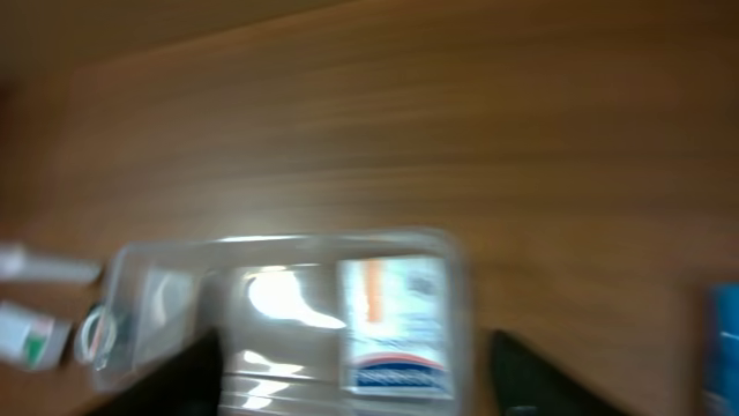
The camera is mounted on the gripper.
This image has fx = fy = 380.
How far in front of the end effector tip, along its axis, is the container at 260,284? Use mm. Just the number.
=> 262
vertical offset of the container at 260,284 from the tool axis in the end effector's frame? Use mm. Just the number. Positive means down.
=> 175
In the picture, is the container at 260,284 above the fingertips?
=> yes
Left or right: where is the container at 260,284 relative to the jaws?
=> left
